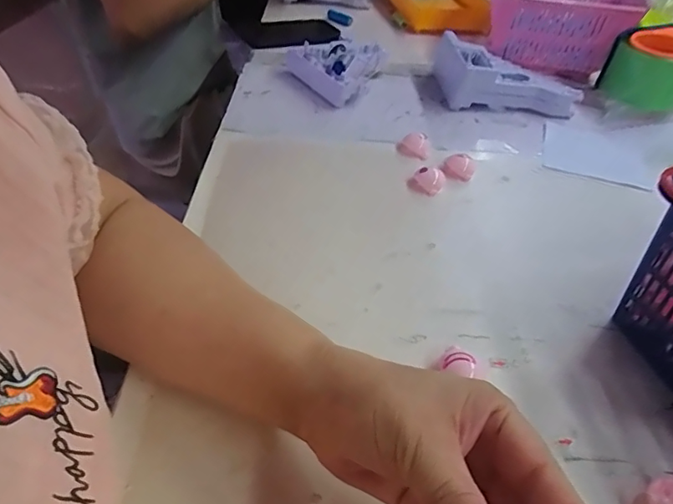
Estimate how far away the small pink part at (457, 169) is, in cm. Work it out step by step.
Edge pixels: (440, 166), (474, 166)
Physical size ≈ 3.5 cm
Apparent size = 474 − 440 = 34 px
Focal length ≈ 490 px
Depth = focal length × physical size ÷ apparent size = 490 × 3.5 ÷ 34 = 50.4 cm
